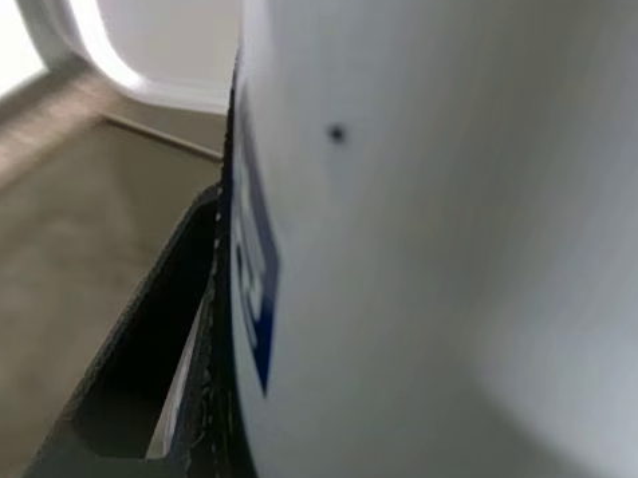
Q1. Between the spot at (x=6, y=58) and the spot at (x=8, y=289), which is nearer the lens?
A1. The spot at (x=6, y=58)

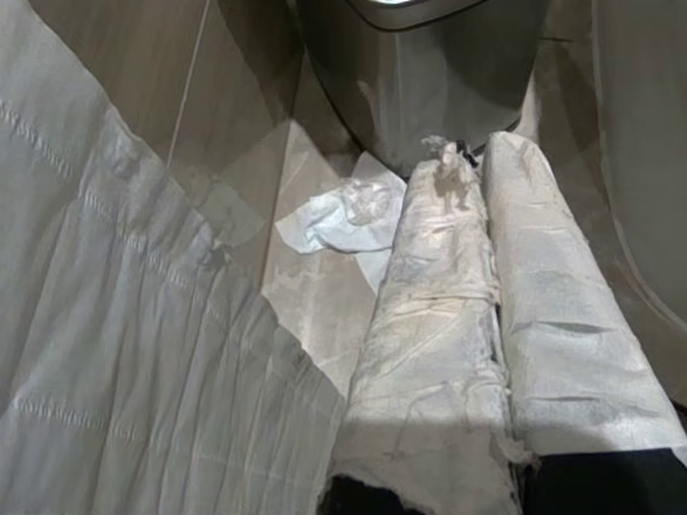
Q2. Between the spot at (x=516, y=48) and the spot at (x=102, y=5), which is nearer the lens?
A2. The spot at (x=102, y=5)

